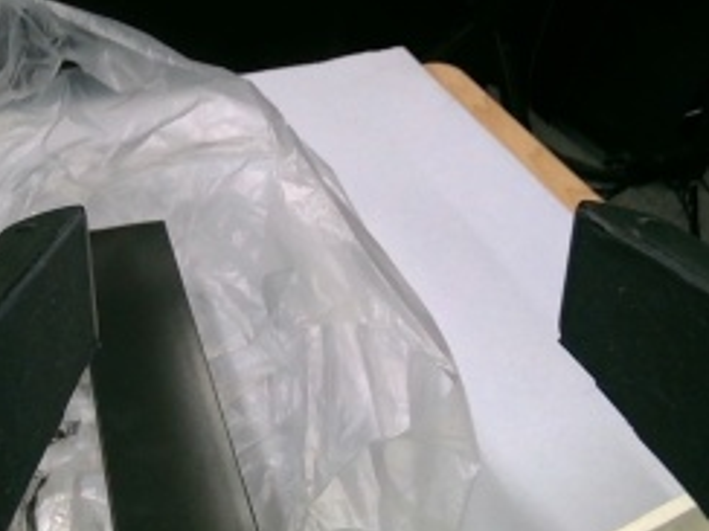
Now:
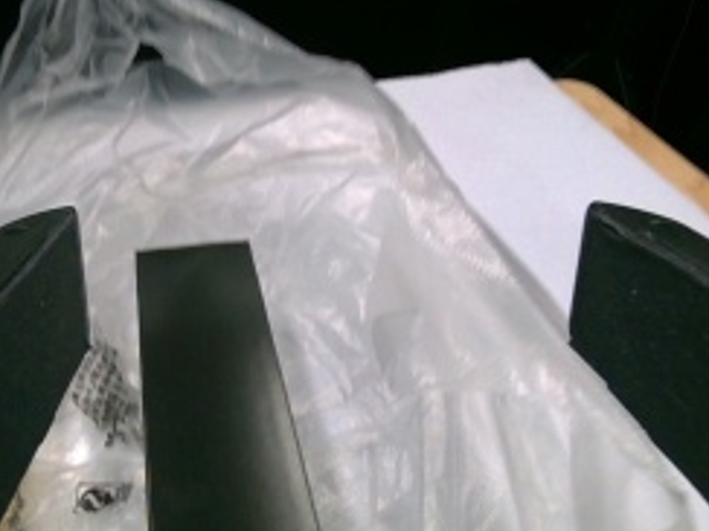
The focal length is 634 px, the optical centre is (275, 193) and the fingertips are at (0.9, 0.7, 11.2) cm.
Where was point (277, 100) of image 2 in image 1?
[182, 99]
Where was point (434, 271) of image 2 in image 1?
[303, 238]
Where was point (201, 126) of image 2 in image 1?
[117, 123]
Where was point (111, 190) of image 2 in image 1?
[41, 180]
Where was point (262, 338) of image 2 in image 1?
[179, 298]
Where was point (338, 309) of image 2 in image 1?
[241, 271]
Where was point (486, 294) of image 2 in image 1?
[339, 253]
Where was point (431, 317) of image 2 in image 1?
[303, 273]
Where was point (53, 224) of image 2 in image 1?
[62, 223]
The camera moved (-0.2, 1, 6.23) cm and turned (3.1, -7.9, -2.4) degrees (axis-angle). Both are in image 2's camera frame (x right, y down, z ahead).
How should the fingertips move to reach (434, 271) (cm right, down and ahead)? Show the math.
In image 1: (303, 238)
Lens distortion: small
With the camera's turn undone = (303, 238) rotated by (-3.1, 7.9, 2.4) degrees = (389, 277)
Parallax in x = 389 − 434 = -45 px
Pixels from centre = 389 − 275 = 114 px
Depth = (focal length × move right − pixels from centre × move ahead) ÷ parallax = (634 × (-0.2) − 114 × 6.23) ÷ (-45) = (-126.8 − 710.22) ÷ (-45) = -837.02 ÷ (-45) = 18.6 cm
Right of the camera = (x − centre x) × depth ÷ focal length = (434 − 275) × 18.6 ÷ 634 = 4.7 cm
Down from the camera = (y − centre y) × depth ÷ focal length = (271 − 193) × 18.6 ÷ 634 = 2.3 cm
From the fingertips = (right, down, depth) − fingertips = (4.7, 2.3, 18.6) − (0.9, 0.7, 11.2) = (3.8, 1.6, 7.4) cm
Would the fingertips close on that exact spot? no
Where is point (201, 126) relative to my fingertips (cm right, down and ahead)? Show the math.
In image 1: (117, 123)
Lens distortion: small
With the camera's turn undone = (117, 123) rotated by (-3.1, 7.9, 2.4) degrees = (210, 154)
Parallax in y = 154 − 126 = 28 px
Pixels from centre = 154 − 193 = -39 px
Depth = (focal length × move down − pixels from centre × move ahead) ÷ parallax = (634 × 1 − (-39) × 6.23) ÷ 28 = (634 − (-242.97)) ÷ 28 = 876.97 ÷ 28 = 31.3 cm
Right of the camera = (x − centre x) × depth ÷ focal length = (201 − 275) × 31.3 ÷ 634 = -3.7 cm
Down from the camera = (y − centre y) × depth ÷ focal length = (126 − 193) × 31.3 ÷ 634 = -3.3 cm
From the fingertips = (right, down, depth) − fingertips = (-3.7, -3.3, 31.3) − (0.9, 0.7, 11.2) = (-4.6, -4.0, 20.1) cm
Would the fingertips close on that exact spot? no
